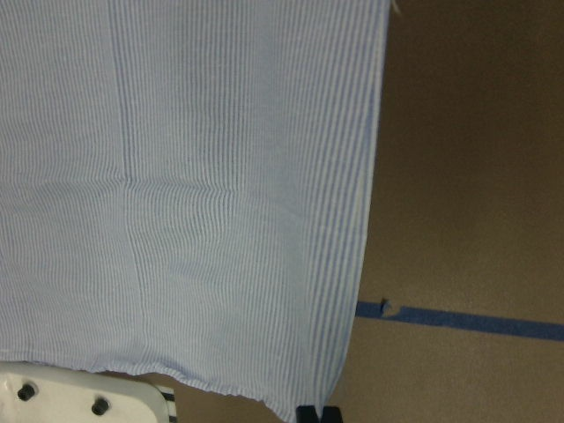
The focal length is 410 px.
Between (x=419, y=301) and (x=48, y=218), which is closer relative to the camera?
(x=419, y=301)

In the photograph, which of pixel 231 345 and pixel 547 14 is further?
pixel 231 345

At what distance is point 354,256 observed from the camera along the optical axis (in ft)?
0.60

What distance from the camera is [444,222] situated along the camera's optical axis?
0.674 ft

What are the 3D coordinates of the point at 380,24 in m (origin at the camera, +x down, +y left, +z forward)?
(-0.081, -0.042, 0.177)

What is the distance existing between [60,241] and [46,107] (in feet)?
0.27

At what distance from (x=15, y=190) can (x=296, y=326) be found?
7.65 inches

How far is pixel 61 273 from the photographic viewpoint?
10.27 inches

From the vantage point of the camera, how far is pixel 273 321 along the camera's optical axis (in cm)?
21.5

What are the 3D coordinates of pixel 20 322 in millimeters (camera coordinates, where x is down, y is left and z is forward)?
(76, 177, 274)

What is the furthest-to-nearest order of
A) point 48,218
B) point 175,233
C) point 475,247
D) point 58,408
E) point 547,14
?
point 58,408
point 48,218
point 175,233
point 475,247
point 547,14

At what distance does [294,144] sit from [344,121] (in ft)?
0.08

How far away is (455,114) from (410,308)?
0.343 feet

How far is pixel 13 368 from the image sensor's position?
0.931 feet

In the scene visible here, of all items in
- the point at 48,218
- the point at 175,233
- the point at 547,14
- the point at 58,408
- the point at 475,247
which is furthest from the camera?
the point at 58,408

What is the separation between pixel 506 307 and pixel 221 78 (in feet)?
0.62

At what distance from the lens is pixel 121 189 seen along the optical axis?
236 mm

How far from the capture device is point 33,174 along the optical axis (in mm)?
248

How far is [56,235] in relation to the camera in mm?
255

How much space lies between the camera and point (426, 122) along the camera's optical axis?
0.19m

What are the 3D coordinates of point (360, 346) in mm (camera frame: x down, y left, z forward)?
(79, -45, 236)

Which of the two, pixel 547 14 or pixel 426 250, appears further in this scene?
pixel 426 250

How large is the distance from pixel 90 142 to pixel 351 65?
15.3 cm
